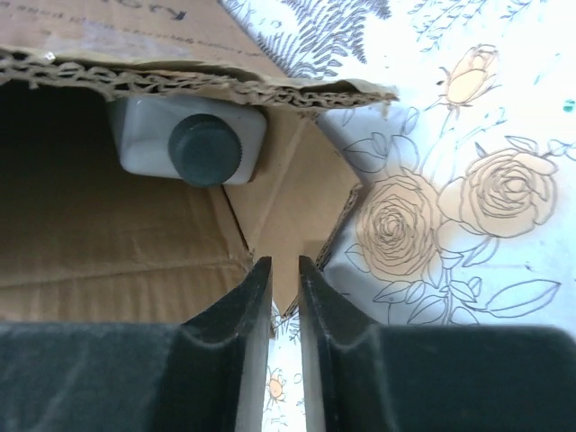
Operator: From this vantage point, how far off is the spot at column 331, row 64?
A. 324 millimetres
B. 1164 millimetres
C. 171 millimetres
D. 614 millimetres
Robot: C
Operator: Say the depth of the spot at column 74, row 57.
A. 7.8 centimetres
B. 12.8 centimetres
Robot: A
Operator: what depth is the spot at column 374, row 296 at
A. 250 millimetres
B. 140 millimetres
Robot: B
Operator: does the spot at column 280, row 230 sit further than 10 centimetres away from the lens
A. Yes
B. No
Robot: A
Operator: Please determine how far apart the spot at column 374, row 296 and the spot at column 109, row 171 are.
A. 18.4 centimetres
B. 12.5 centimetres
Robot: A
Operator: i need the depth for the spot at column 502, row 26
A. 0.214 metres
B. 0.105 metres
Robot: B
